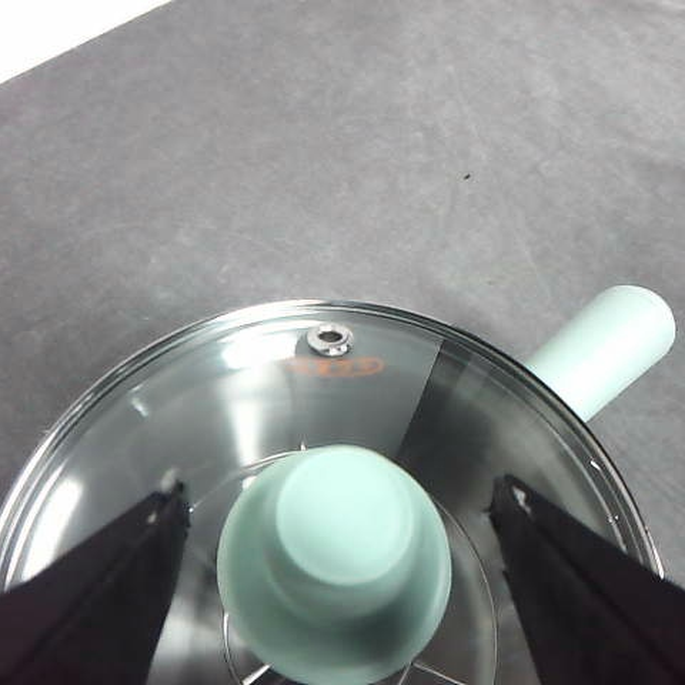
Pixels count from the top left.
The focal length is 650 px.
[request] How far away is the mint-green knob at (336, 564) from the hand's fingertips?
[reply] 13 millimeters in a straight line.
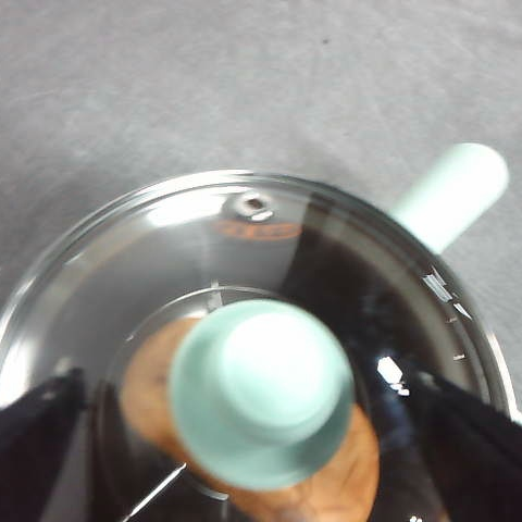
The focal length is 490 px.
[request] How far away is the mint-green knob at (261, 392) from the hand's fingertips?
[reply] 14 millimeters in a straight line.
